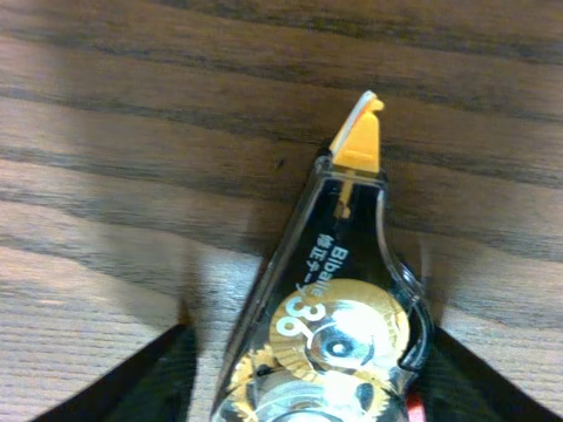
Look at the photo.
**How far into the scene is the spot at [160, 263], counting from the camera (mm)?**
88 mm

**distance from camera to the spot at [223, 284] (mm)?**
89 mm

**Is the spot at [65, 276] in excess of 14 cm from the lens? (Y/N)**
N

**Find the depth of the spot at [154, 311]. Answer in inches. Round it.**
4 in

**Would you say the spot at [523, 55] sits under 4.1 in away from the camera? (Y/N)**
Y

